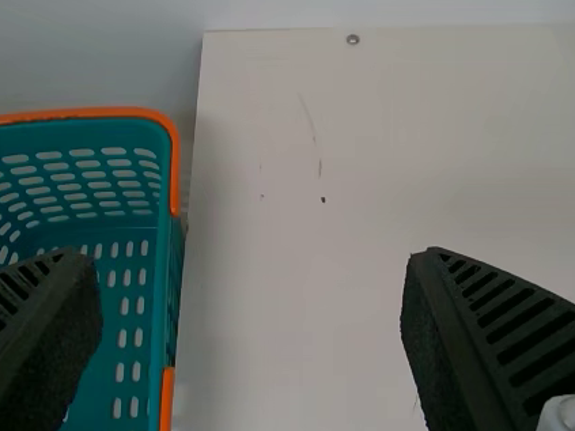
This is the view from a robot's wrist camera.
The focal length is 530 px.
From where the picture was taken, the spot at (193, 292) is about 47 cm away.
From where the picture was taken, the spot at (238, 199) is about 51 cm away.
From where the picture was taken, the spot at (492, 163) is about 52 cm away.
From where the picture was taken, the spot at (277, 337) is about 45 cm away.
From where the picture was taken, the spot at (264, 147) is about 54 cm away.
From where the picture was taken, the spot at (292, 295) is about 47 cm away.
